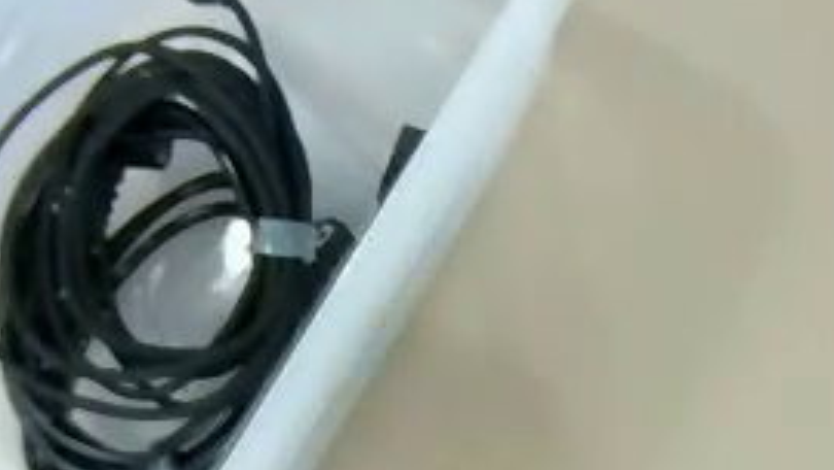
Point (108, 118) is 69 mm above the table.
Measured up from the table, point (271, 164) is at 100 mm.
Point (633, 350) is 0 mm above the table.
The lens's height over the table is 415 mm.
